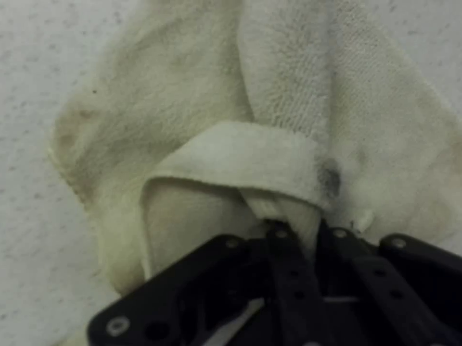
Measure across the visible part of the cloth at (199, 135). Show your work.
Physical size: about 17.9 cm
Edge pixels: (53, 160), (438, 95)
Size in pixels = sqrt((438 - 53)^2 + (160 - 95)^2) = 390 px
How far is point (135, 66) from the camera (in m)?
0.148
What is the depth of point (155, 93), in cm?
15.0
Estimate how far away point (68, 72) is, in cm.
14.9
